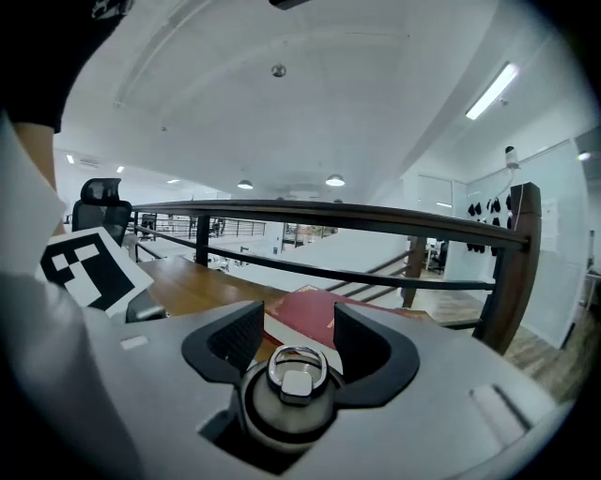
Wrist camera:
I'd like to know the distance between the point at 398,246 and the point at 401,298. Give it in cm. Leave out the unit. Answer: 69.9
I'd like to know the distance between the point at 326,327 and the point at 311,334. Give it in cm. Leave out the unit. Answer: 3.0
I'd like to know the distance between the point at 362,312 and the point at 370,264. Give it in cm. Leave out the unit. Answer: 195.3
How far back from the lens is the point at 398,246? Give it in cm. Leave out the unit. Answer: 169.4
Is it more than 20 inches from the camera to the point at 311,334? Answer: nope
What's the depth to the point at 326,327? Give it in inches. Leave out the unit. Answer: 7.6
